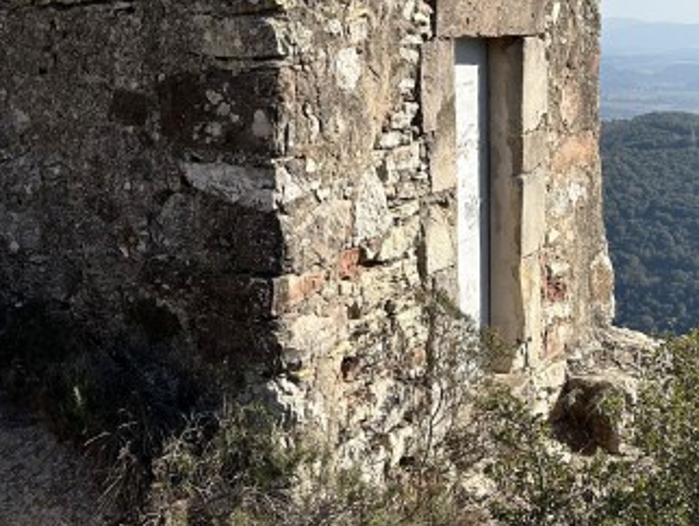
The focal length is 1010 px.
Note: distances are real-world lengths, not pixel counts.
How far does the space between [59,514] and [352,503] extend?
1.24 metres

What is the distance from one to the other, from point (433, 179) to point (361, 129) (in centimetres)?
66

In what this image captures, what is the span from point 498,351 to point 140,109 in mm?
2553

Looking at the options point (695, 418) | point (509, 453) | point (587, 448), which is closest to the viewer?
point (695, 418)

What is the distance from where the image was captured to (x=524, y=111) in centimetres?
598

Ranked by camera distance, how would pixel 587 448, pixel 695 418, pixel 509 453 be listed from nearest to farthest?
pixel 695 418
pixel 509 453
pixel 587 448

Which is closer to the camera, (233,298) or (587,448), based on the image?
(233,298)

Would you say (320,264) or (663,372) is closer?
(320,264)

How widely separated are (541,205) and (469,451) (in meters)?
1.65

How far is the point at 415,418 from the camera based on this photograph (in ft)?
17.3

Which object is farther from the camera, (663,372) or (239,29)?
(663,372)

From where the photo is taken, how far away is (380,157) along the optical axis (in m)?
4.92

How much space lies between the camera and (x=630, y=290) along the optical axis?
102ft

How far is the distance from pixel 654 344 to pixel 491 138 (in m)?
2.36

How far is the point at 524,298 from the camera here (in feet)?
20.3

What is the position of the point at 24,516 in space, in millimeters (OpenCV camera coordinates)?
(-1383, 1065, 4364)

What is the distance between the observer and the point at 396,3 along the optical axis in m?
4.87

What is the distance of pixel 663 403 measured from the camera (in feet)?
15.1

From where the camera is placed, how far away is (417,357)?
5.26m

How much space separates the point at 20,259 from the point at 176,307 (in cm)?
104

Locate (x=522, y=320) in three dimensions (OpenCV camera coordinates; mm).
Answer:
(982, 308, 6205)

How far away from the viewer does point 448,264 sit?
17.9 feet

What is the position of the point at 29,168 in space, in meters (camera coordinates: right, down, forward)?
(-1.61, -0.47, 4.95)
